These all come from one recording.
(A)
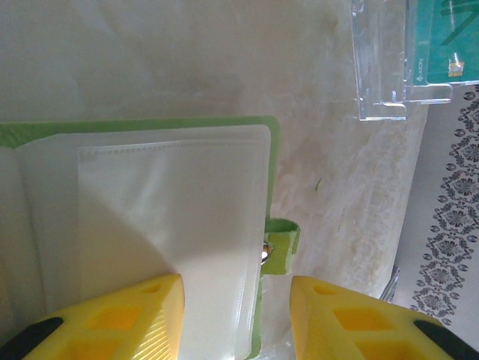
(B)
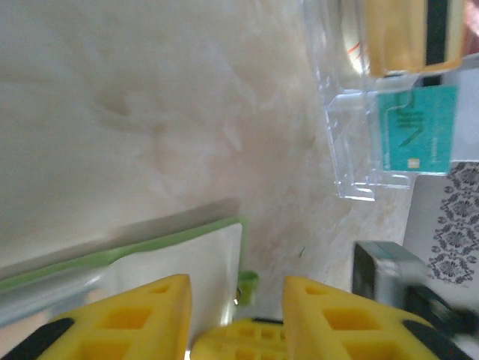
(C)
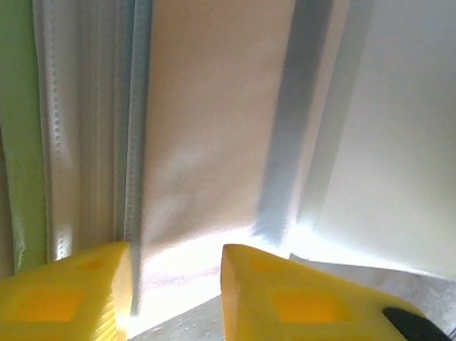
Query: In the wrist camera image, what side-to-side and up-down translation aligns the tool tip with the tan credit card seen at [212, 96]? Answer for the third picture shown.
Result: Right: 0.8 cm, up: 3.4 cm.
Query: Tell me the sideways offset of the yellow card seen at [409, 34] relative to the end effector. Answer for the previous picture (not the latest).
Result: Right: 11.4 cm.
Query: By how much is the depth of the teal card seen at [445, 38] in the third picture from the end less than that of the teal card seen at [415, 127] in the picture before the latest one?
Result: 4.9 cm.
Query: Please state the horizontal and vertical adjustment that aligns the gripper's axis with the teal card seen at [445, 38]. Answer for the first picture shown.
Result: Right: 13.9 cm, up: 7.3 cm.
